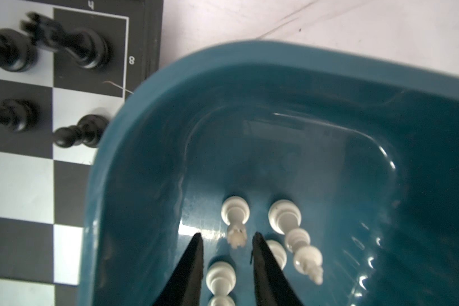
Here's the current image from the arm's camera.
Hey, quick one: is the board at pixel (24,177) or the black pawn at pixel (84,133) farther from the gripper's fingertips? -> the board
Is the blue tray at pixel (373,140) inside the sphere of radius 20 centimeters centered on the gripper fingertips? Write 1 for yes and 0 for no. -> 1
